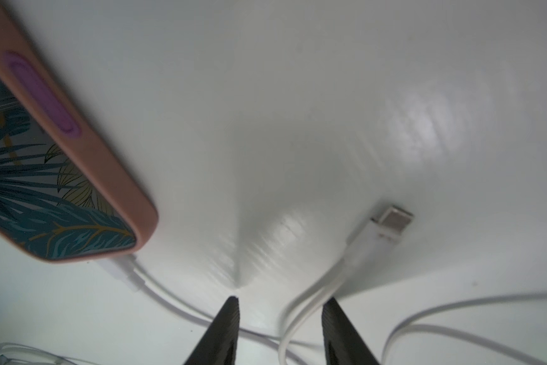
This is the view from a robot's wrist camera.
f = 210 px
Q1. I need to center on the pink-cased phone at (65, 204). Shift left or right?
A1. left

